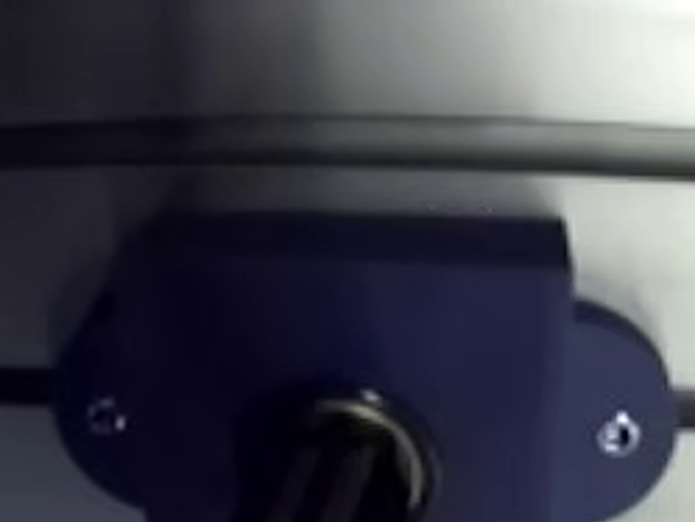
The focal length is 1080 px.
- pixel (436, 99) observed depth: 18.0 cm
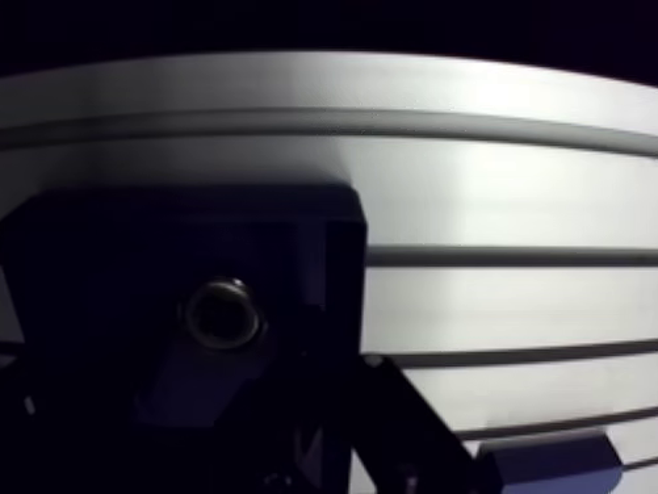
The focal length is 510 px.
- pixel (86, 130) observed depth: 16.8 cm
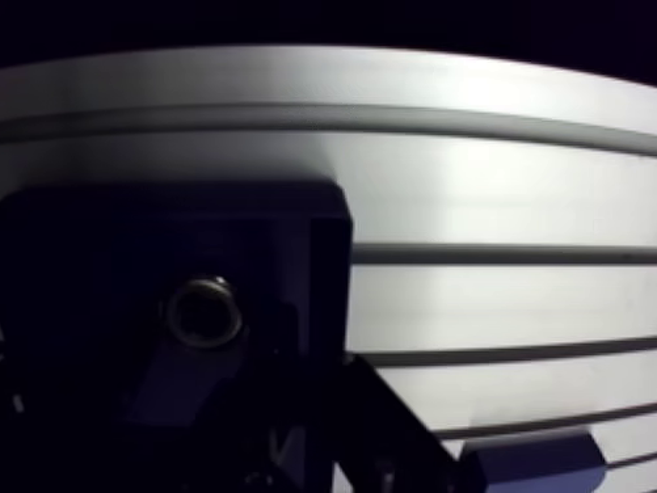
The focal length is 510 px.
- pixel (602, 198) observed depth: 18.1 cm
